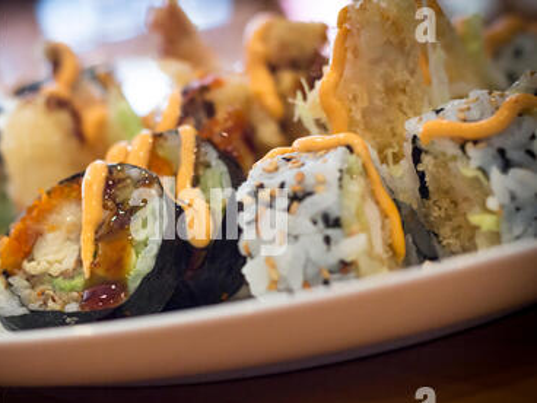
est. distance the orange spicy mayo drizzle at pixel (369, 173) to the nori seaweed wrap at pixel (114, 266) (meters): 0.06
